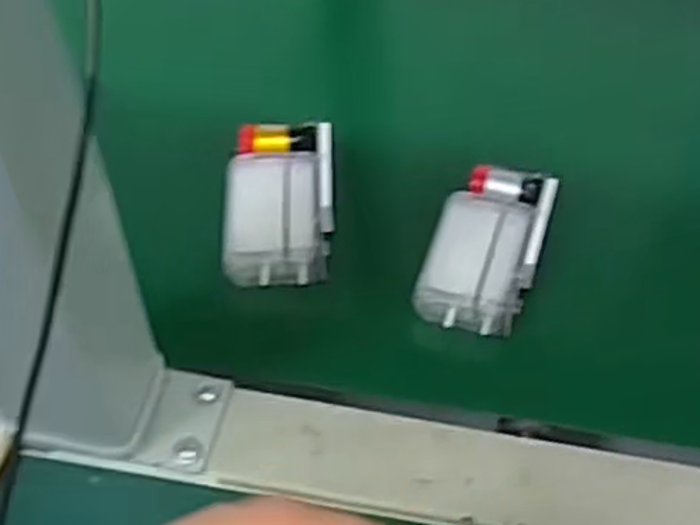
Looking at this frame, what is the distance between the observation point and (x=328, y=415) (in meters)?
0.354

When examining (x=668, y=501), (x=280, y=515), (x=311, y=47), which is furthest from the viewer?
(x=311, y=47)

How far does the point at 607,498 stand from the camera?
0.324m

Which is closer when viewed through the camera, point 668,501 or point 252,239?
point 668,501

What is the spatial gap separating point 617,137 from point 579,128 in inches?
1.77

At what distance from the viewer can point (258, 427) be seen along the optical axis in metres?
0.351

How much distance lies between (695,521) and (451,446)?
0.093 meters

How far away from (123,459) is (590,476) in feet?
0.552

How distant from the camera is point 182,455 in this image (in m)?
0.343

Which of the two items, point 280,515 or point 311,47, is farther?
point 311,47

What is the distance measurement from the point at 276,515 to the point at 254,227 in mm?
225

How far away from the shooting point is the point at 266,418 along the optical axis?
1.159ft

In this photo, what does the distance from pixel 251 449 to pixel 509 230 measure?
137 millimetres

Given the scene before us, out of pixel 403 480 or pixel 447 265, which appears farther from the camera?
pixel 447 265

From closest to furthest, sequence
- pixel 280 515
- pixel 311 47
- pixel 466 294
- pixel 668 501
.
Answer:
pixel 280 515 → pixel 668 501 → pixel 466 294 → pixel 311 47

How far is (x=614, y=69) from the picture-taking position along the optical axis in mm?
1018

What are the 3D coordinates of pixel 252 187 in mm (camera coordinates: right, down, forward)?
(-40, -31, 402)

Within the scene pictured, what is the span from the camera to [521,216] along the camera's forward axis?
1.281 feet

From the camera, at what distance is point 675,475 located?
0.325 meters

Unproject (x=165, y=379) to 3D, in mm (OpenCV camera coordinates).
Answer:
(-69, 44, 360)

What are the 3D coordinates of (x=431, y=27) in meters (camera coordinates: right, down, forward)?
(0.075, -0.211, 0.860)

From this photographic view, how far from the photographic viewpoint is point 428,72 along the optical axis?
882 millimetres

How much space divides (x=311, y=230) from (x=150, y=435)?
0.107 meters
